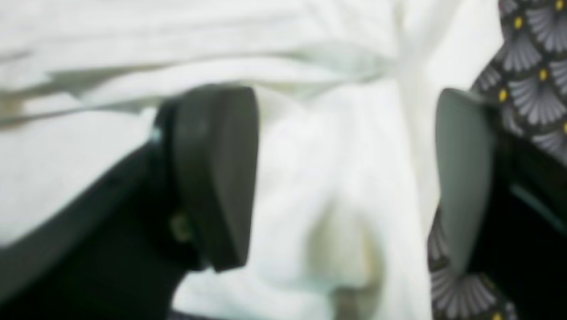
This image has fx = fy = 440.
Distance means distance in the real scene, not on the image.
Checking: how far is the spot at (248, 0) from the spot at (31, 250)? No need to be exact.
Straight line: 13cm.
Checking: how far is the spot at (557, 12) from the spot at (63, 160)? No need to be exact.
Straight line: 24cm.
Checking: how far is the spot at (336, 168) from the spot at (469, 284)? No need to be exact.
Straight line: 9cm.
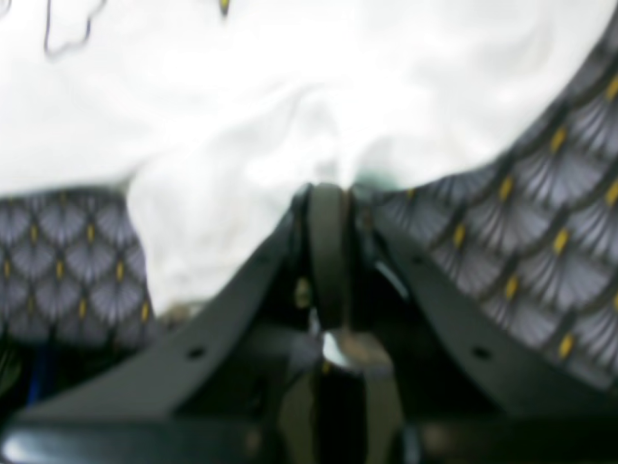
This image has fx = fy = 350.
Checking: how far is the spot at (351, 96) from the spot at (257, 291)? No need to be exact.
Straight line: 11cm.
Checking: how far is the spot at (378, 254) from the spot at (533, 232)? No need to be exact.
Straight line: 9cm.
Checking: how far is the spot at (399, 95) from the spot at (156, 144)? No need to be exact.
Straight line: 13cm.
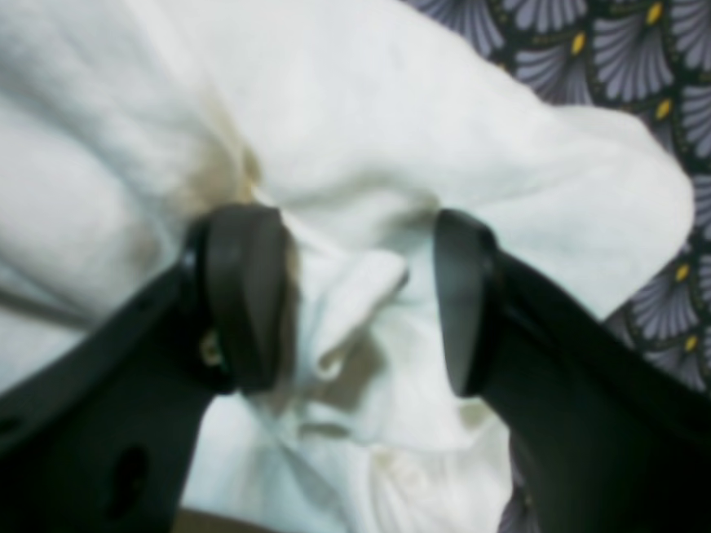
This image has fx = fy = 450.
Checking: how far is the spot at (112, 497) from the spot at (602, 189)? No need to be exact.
Straight line: 12cm.
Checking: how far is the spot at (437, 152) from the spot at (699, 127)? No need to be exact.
Straight line: 10cm.
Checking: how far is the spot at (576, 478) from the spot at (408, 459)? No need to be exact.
Straight line: 8cm.
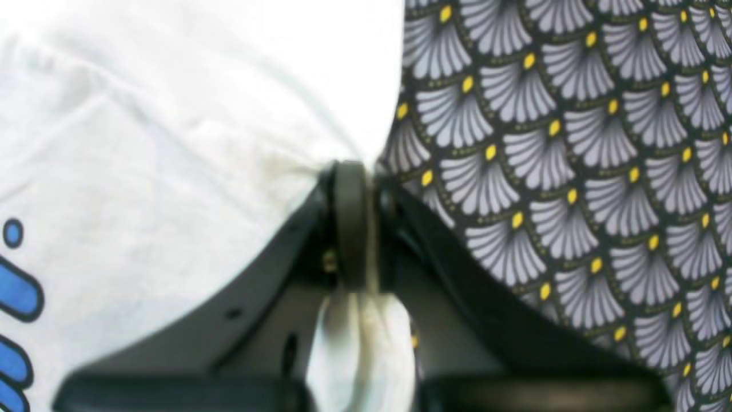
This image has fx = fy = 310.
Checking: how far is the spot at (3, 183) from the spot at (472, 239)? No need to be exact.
Straight line: 17cm.
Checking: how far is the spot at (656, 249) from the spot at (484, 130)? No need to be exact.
Straight line: 9cm.
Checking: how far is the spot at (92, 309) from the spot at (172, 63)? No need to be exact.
Straight line: 9cm.
